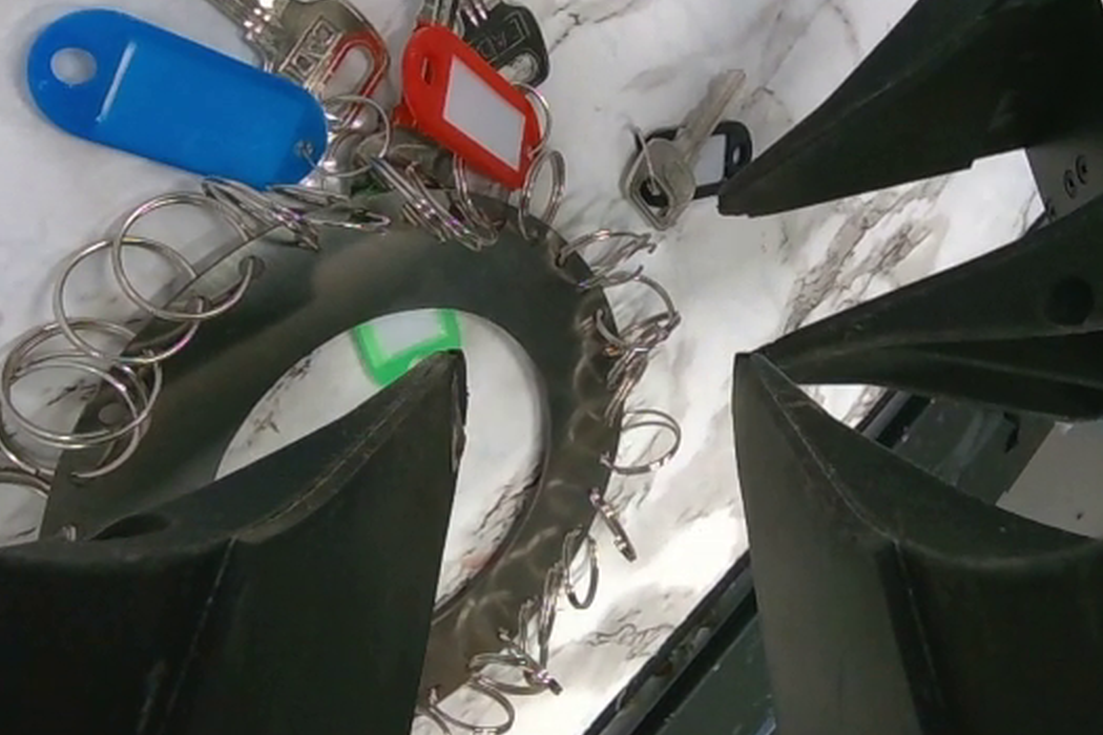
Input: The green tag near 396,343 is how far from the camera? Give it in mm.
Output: 185 millimetres
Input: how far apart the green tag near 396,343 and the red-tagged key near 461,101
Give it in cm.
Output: 5.7 centimetres
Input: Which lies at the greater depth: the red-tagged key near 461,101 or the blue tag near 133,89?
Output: The red-tagged key
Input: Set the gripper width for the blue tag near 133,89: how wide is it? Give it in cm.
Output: 2.1 centimetres
